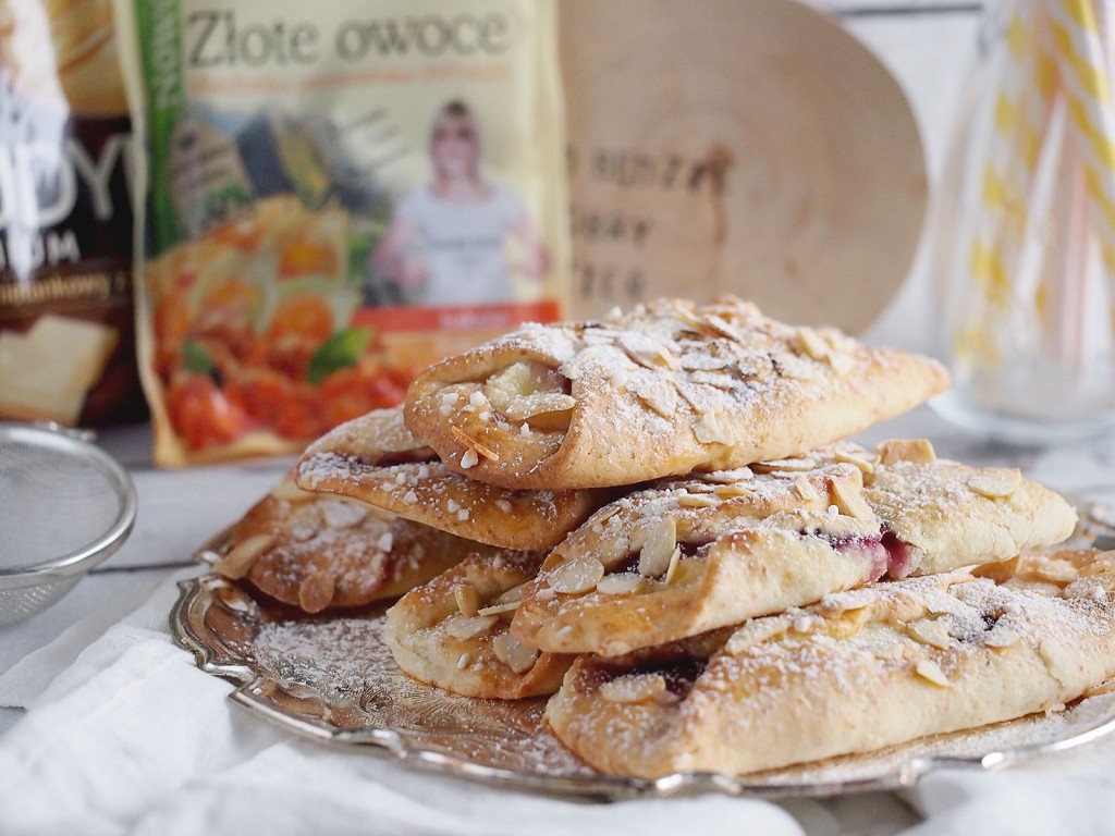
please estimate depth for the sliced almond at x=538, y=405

15.9 inches

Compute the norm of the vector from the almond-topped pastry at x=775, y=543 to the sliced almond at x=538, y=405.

2.5 inches

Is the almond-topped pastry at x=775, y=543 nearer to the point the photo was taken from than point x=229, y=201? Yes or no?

Yes

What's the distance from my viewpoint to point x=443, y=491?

16.2 inches

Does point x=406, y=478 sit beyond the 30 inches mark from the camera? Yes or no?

No

